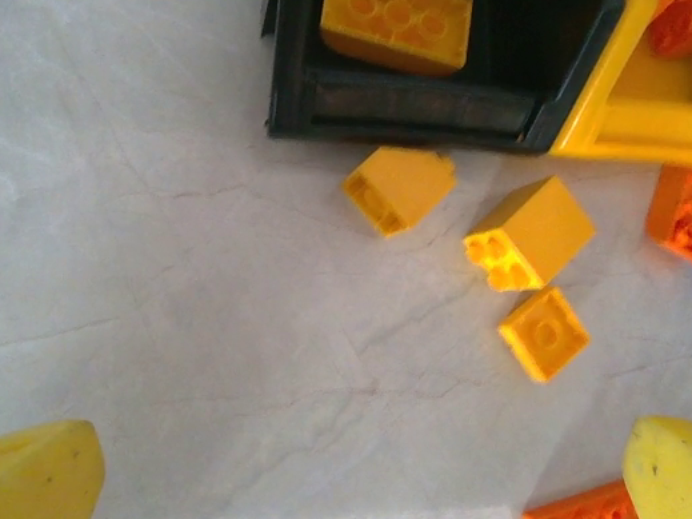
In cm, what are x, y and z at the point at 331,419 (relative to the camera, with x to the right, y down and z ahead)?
(-0.6, 6.7, 22.0)

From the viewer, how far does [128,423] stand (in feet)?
0.656

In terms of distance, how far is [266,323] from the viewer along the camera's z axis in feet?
0.708

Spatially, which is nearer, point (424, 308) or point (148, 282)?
point (148, 282)

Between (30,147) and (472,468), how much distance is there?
0.225 meters

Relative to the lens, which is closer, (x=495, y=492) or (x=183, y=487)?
(x=183, y=487)

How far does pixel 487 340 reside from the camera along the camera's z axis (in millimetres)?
240

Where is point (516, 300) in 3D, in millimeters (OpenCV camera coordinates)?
(81, 19, 245)

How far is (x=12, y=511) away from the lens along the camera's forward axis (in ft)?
0.239

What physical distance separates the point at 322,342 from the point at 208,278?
0.175ft

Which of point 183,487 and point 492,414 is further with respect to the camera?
point 492,414

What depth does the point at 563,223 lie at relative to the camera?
0.720ft

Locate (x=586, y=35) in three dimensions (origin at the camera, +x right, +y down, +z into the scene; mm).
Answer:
(87, -81, 185)

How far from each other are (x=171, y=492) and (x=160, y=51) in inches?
6.90

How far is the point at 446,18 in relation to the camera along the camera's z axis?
0.725 ft

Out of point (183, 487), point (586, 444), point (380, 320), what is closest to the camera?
point (183, 487)

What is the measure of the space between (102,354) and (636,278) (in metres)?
0.251

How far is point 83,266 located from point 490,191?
0.584 feet

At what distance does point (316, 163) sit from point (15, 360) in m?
0.138

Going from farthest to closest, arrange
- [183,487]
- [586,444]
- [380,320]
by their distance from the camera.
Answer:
[586,444], [380,320], [183,487]

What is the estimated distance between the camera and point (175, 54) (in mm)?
215

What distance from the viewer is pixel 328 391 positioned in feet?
0.722

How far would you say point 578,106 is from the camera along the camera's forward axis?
8.05 inches
